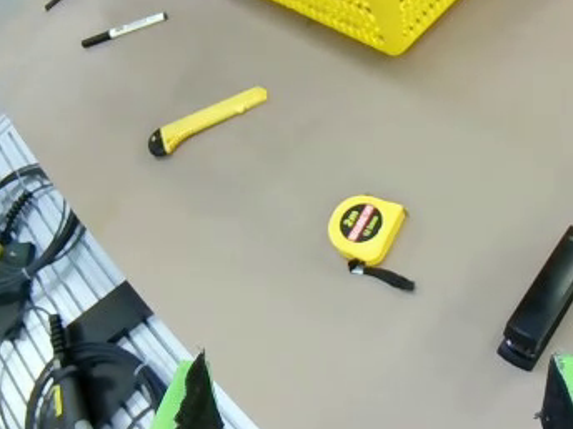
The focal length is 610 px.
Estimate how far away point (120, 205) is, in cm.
62.6
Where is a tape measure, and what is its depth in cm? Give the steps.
Location: (367, 221)
Opposite edges: (364, 195), (373, 276)
Size in the image = √((373 − 364)² + (276 − 195)²) = 81 px
Actual size ≈ 7.4 cm
Depth = focal length × actual size ÷ size in the image = 610 × 7.4 ÷ 81 = 55.7 cm
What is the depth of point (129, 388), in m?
0.65
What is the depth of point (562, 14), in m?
0.64
